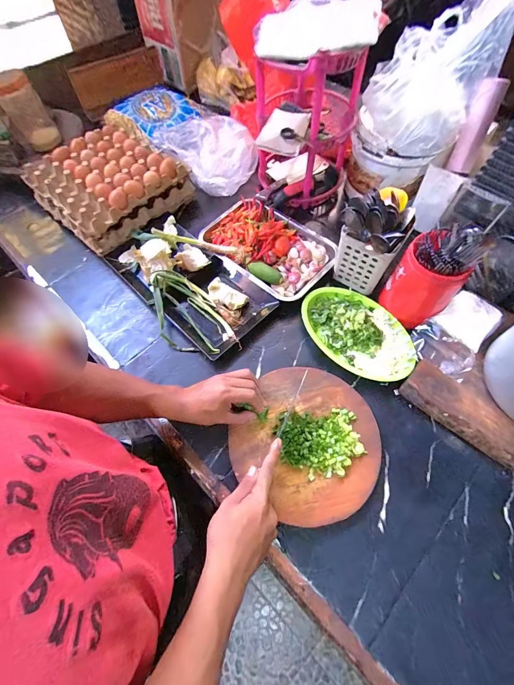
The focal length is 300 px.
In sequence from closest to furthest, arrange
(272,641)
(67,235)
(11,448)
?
1. (11,448)
2. (67,235)
3. (272,641)

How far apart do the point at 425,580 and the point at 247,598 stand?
0.93 metres

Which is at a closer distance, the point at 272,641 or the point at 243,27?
the point at 243,27

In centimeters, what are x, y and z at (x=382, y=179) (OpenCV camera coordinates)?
(29.7, -38.3, 70.3)

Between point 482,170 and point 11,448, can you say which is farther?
point 482,170

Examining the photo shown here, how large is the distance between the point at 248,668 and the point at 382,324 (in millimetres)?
1228

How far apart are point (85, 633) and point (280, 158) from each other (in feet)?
3.43

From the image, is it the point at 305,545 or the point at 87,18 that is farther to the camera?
the point at 87,18

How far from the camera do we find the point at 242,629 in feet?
3.45

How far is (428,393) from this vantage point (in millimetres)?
537

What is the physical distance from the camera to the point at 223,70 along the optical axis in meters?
0.92

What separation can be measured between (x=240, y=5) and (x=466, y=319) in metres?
0.91

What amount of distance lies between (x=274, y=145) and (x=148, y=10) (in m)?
0.80

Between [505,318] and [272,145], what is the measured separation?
60.7 centimetres

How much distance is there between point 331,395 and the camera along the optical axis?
55.5 cm

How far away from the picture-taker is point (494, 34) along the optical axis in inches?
19.96

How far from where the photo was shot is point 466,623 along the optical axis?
41.6 centimetres

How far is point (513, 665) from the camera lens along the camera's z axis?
0.40m

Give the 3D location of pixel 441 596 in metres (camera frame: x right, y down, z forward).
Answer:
(0.264, 0.365, 0.429)

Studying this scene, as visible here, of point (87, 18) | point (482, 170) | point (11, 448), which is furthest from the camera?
point (87, 18)

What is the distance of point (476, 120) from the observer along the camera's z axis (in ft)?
1.95

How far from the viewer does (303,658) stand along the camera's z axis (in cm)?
100.5

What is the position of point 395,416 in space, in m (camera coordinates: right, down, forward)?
(0.255, 0.136, 0.549)
